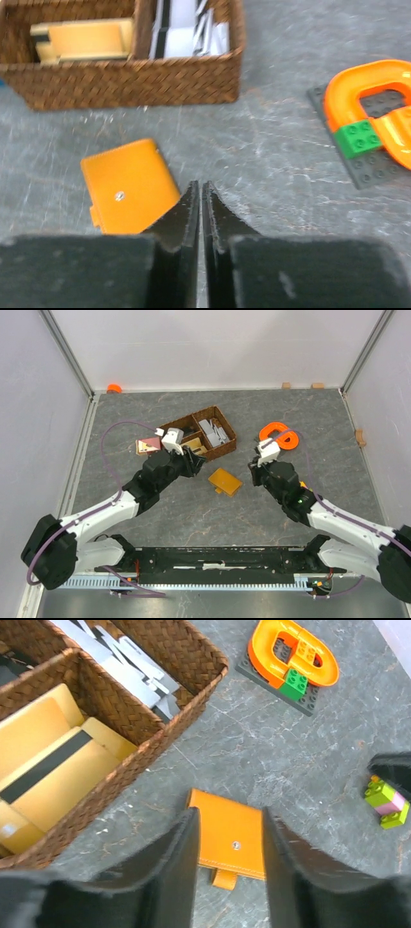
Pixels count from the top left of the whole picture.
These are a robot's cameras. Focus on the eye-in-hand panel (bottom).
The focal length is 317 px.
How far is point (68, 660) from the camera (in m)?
0.249
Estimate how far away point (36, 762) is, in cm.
25.8
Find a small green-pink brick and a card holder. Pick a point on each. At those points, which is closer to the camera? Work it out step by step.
Small green-pink brick: at (386, 799), depth: about 42.2 cm
Card holder: at (230, 836), depth: about 30.4 cm
Depths: 30.4 < 42.2
Closer: card holder
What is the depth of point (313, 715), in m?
0.462
